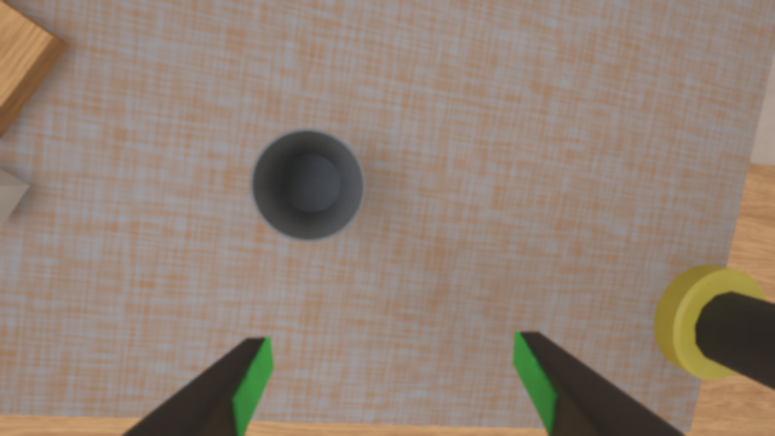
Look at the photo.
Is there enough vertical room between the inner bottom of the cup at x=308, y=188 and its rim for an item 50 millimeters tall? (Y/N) Y
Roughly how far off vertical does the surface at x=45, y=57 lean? 1 deg
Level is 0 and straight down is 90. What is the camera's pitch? 78 deg
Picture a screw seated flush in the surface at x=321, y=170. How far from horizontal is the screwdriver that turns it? 90 deg
